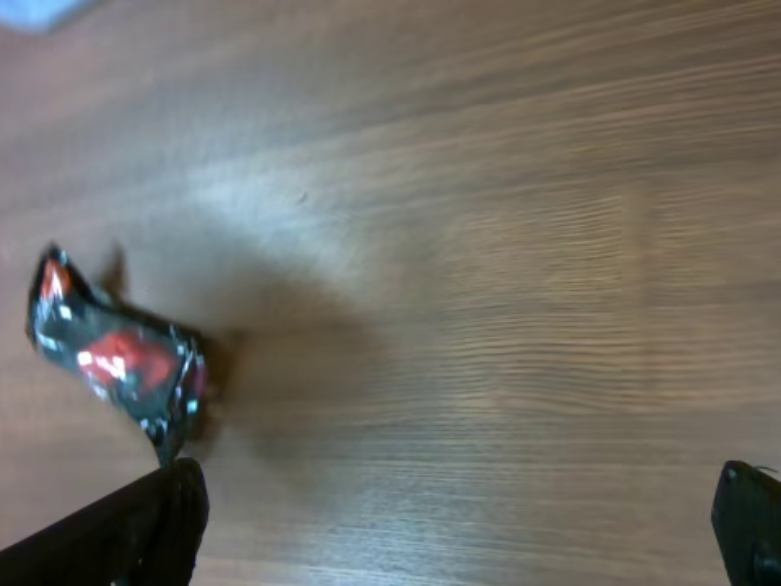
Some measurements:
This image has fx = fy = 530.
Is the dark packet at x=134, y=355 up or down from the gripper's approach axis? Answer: down
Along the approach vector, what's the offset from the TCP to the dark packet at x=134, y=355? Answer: 18.7 cm
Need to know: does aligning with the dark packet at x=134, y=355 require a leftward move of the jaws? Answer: yes
